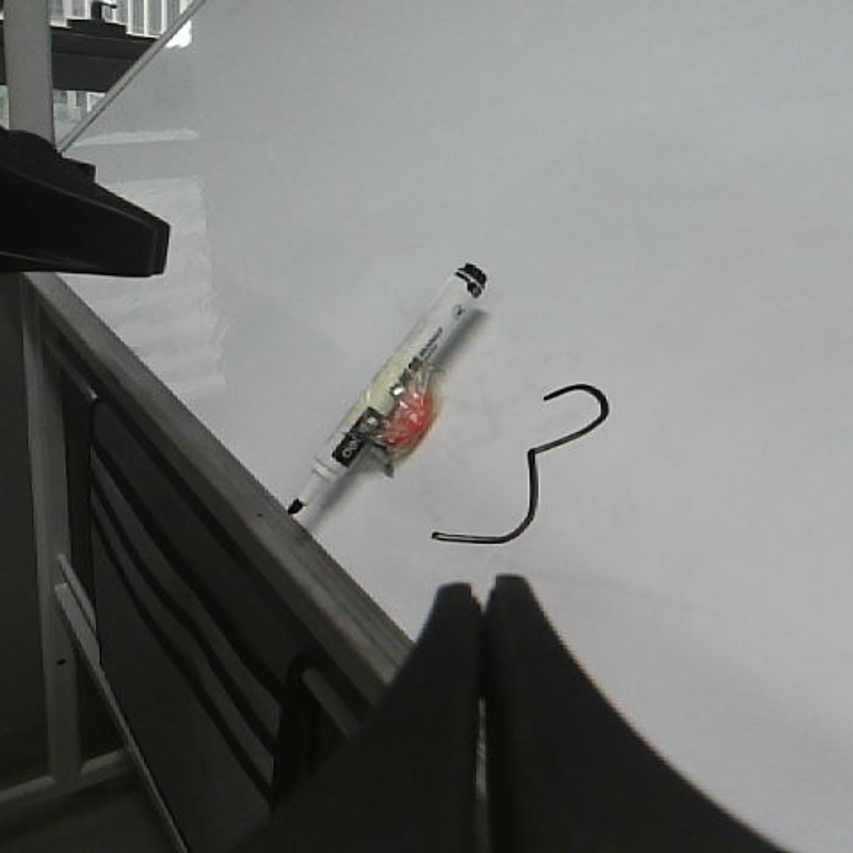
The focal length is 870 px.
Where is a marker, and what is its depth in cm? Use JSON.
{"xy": [464, 288], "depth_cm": 39.6}
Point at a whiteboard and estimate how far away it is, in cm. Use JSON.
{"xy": [759, 221], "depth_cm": 36.4}
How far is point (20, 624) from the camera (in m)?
1.125
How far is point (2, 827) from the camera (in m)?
1.211
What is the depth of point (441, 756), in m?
0.072
